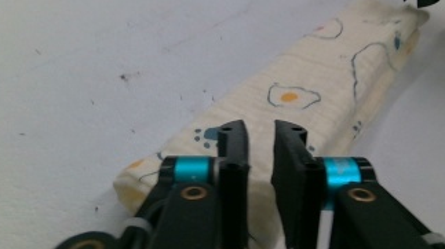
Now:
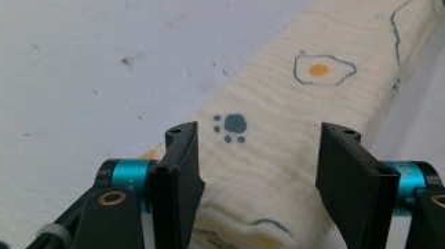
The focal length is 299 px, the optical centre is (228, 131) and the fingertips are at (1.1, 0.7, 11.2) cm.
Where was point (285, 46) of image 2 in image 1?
[261, 79]
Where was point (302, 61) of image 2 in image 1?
[275, 90]
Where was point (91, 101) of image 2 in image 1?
[88, 110]
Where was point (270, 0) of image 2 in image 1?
[259, 40]
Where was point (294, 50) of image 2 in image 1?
[268, 82]
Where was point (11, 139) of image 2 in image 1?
[6, 137]
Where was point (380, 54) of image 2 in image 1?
[341, 90]
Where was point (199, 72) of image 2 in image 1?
[190, 96]
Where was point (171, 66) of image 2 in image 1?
[165, 87]
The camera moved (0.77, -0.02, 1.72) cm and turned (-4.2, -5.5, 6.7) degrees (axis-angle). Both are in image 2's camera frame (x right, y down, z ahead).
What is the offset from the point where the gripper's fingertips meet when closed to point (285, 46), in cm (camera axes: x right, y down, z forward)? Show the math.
Match in image 1: (261, 79)
Lens distortion: small
Without the rotation = (261, 79) rotated by (4.2, 5.5, -6.7) degrees = (283, 50)
Disparity in y = 50 - 46 = 4 px, too small to triangulate
Estimated depth ~ 16.5 cm
Right of the camera = (x - centre x) * depth / focal length = (285 - 228) * 16.5 / 299 = 3.1 cm
Down from the camera = (y - centre y) * depth / focal length = (46 - 131) * 16.5 / 299 = -4.7 cm
Offset = (right, down, depth) - fingertips = (3.1, -4.7, 16.5) - (1.1, 0.7, 11.2) = (2.0, -5.4, 5.3) cm
Between the fingers? no
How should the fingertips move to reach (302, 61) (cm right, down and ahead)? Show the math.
Match in image 1: (275, 90)
Lens distortion: small
Without the rotation = (275, 90) rotated by (4.2, 5.5, -6.7) degrees = (299, 59)
Disparity in x = 299 - 302 = -3 px, too small to triangulate
Estimated depth ~ 15.4 cm
Right of the camera = (x - centre x) * depth / focal length = (302 - 228) * 15.4 / 299 = 3.8 cm
Down from the camera = (y - centre y) * depth / focal length = (61 - 131) * 15.4 / 299 = -3.6 cm
Offset = (right, down, depth) - fingertips = (3.8, -3.6, 15.4) - (1.1, 0.7, 11.2) = (2.7, -4.3, 4.2) cm
Between the fingers? no
